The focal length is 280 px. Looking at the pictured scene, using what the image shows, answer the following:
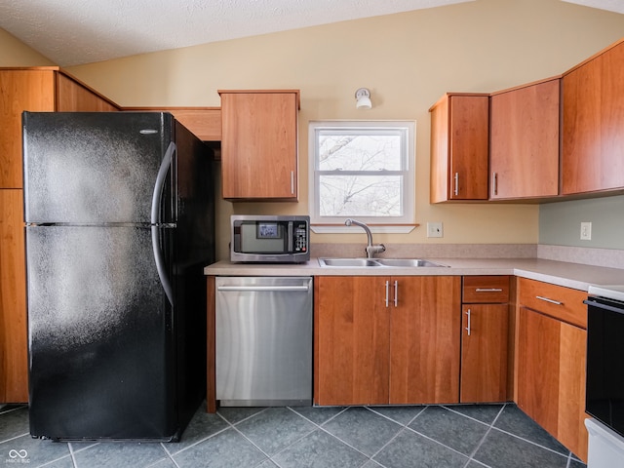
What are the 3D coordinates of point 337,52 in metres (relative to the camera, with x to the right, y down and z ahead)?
(0.20, -1.43, 2.24)

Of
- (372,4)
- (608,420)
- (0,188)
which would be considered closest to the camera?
(608,420)

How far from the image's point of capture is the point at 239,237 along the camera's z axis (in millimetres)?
1822

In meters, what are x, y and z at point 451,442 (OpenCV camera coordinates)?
(0.73, 1.08, 1.48)

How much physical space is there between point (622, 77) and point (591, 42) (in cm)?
127

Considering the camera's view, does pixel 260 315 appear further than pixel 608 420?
Yes

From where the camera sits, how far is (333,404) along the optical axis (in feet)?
5.54

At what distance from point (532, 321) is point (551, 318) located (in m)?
0.12

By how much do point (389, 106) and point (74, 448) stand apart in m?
2.88

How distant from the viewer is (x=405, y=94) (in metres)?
2.25

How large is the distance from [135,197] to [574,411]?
2.28 metres

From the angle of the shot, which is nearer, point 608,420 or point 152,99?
point 608,420

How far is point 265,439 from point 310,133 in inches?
80.7

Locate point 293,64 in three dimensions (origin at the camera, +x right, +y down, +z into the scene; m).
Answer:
(-0.14, -1.33, 2.24)

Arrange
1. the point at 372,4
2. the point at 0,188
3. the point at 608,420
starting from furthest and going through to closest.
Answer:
the point at 372,4 → the point at 0,188 → the point at 608,420

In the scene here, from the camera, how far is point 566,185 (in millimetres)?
1696

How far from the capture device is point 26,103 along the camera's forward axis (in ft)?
5.33

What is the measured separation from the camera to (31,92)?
1.62m

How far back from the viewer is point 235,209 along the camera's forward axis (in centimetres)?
226

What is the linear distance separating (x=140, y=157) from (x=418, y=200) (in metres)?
1.92

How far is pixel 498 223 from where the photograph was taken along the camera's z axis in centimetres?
228

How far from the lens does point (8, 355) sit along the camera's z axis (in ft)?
5.49
